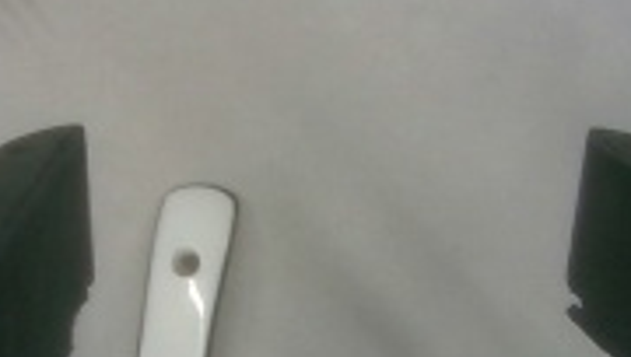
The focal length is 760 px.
Question: Taking depth into account, what's the distance between the point at [26, 26] and the point at [15, 99]? No need to be exact.
Answer: 2 cm

Question: Report the depth value at the point at [40, 85]. No need to be exact.
Answer: 18 cm

Question: How long would a straight line from the point at [247, 222] to the point at [61, 96] be? No need to be exact.
Answer: 6 cm

Question: Compute the depth of the point at [61, 96] in camera coordinates. No need to be exact.
Answer: 18 cm

Question: What's the distance from my viewpoint to the point at [236, 267]? No need to be exact.
Answer: 17 cm

Question: the depth at the point at [159, 169]? No need to be exact.
Answer: 18 cm

